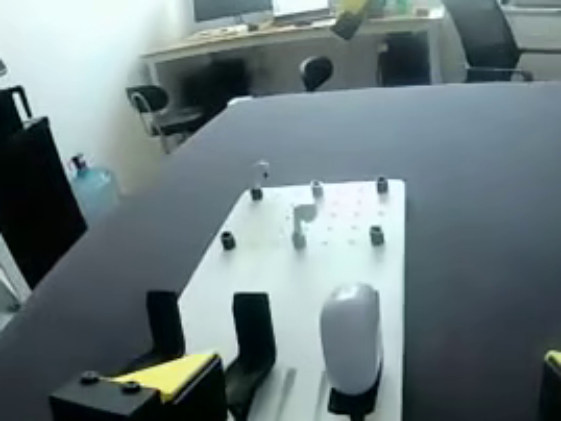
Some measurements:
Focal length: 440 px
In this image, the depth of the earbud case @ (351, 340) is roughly 18.0 cm.
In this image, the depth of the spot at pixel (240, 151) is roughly 56.5 cm.
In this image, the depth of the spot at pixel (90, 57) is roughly 208.7 cm.
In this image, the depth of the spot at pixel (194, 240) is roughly 39.2 cm.
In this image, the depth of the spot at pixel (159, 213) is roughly 45.6 cm.
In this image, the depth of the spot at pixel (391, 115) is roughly 57.7 cm.
